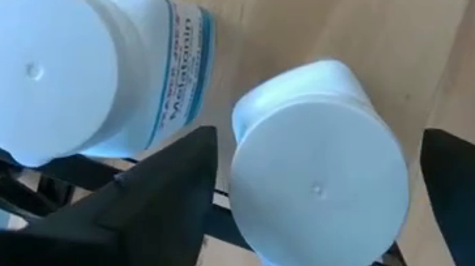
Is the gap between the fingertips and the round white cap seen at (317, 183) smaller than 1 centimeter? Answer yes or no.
No.
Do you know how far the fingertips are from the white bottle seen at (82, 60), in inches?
2.4 inches.
